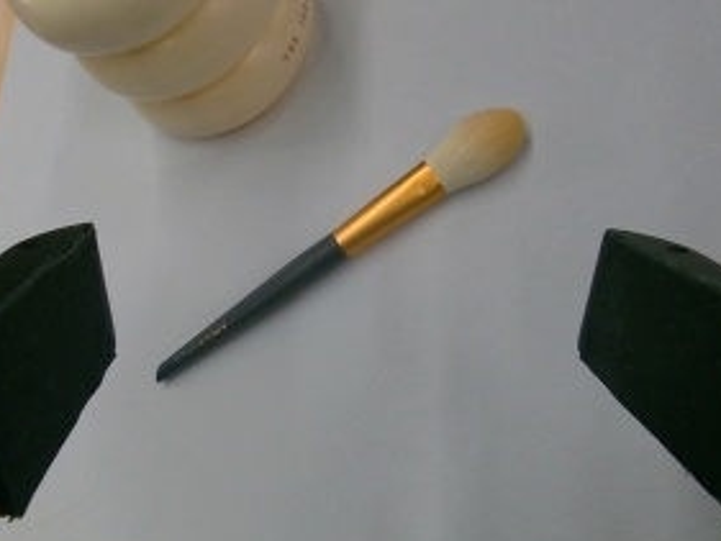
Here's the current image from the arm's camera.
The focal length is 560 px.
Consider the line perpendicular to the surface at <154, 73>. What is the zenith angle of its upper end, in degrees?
83 degrees.
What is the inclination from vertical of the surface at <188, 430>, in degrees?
90 degrees.
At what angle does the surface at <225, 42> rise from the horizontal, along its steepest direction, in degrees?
88 degrees.
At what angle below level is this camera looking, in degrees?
65 degrees.
